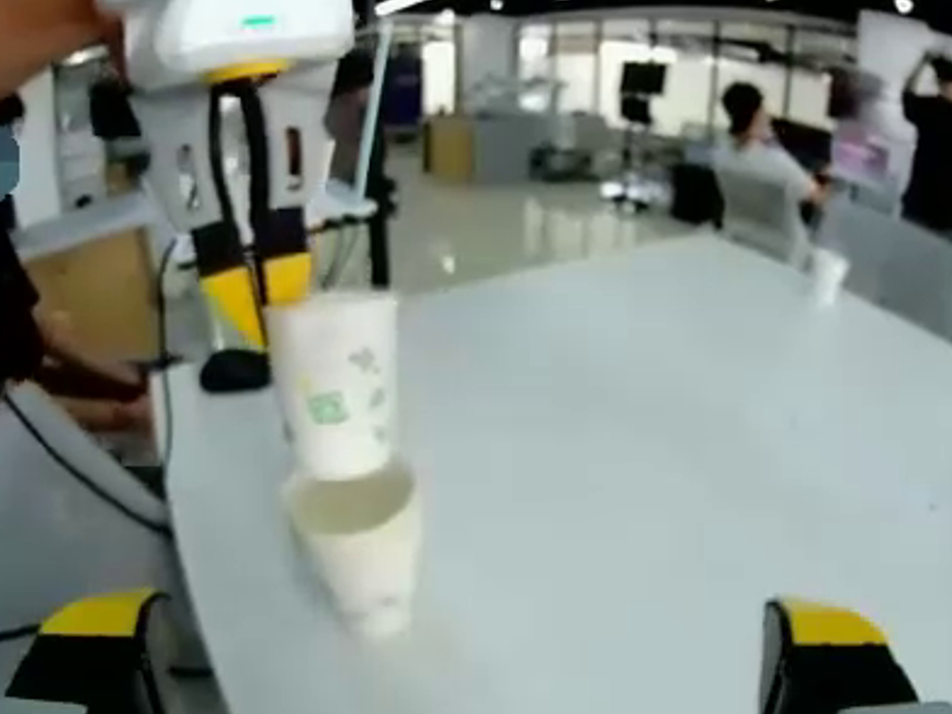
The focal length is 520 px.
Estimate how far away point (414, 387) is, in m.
0.555
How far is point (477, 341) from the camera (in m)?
0.645
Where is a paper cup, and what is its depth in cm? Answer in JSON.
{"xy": [331, 338], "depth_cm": 21.7}
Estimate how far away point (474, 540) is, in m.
0.372
